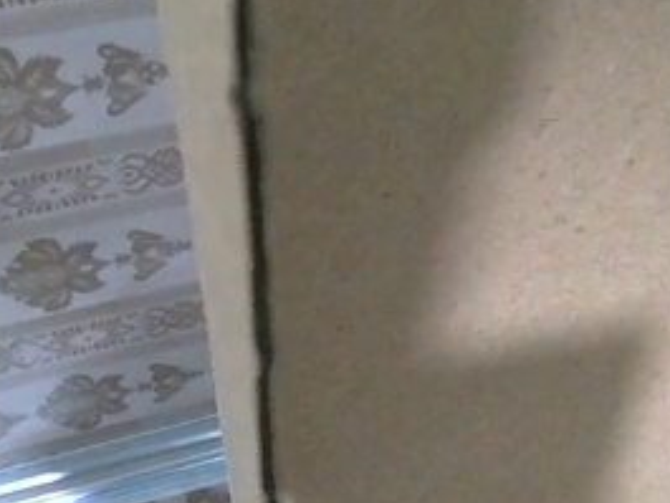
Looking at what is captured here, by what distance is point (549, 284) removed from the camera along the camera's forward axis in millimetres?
114

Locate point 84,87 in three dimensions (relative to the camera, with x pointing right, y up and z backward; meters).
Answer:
(-0.137, 0.089, -0.537)

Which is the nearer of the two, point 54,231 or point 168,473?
point 54,231

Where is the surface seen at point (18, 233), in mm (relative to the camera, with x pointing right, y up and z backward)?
(-193, 11, -594)

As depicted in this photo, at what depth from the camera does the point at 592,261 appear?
11.4cm

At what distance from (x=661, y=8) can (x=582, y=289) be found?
1.24 inches

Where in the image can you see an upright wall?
[193,8]

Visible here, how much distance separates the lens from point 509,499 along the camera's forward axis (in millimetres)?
127

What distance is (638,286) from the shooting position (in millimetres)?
117

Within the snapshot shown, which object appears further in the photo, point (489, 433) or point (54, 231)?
point (54, 231)

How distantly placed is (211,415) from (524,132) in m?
0.716

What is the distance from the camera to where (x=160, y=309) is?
27.02 inches

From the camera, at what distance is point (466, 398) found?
0.118 metres

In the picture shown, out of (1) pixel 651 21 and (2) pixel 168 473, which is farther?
(2) pixel 168 473

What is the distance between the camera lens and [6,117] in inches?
20.93

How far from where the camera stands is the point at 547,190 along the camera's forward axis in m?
0.108

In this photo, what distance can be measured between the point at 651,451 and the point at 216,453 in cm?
68.6

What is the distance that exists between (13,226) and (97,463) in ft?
0.840
